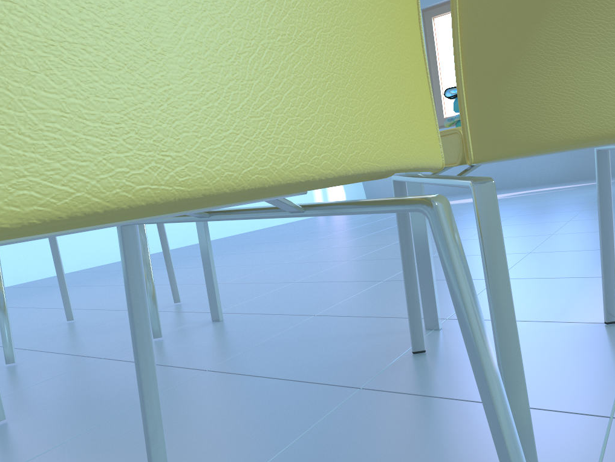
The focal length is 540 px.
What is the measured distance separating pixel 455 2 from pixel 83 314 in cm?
172

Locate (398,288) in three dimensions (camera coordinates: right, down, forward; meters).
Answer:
(0.26, 0.17, 1.55)

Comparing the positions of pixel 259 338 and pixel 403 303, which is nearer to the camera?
pixel 259 338

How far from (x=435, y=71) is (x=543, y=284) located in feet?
15.6

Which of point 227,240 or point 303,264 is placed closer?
point 303,264

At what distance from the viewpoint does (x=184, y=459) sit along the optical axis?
709 millimetres

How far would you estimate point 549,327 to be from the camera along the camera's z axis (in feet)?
3.35

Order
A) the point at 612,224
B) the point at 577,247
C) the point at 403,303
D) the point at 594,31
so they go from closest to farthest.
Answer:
the point at 594,31 → the point at 612,224 → the point at 403,303 → the point at 577,247

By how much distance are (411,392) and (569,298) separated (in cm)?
58

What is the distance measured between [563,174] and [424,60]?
5268 mm

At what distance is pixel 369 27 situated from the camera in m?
0.27

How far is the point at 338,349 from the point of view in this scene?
1.08 m

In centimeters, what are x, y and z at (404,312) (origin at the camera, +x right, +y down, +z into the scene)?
(23, 19, 128)

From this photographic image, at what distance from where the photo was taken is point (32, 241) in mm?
3284

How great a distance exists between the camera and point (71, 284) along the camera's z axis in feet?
9.24

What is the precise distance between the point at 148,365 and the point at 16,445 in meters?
0.38

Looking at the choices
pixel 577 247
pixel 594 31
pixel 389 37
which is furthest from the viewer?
pixel 577 247

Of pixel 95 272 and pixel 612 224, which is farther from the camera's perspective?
pixel 95 272

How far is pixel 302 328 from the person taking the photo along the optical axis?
127 cm

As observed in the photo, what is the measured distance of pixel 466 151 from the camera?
1.84 feet

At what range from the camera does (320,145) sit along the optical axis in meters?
0.22

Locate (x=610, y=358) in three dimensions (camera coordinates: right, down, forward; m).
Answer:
(0.47, 0.20, 0.83)

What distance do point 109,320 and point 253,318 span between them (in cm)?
55
